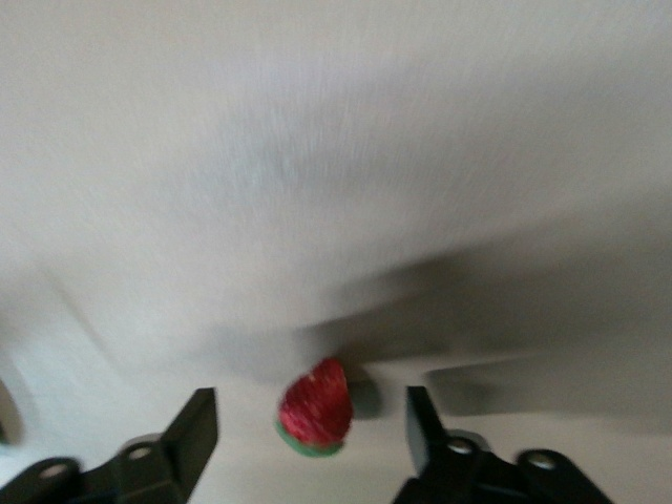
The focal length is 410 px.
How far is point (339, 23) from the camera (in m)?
0.112
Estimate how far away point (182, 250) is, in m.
0.177
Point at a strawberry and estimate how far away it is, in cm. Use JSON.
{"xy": [316, 406], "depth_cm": 15.2}
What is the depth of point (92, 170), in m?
0.180
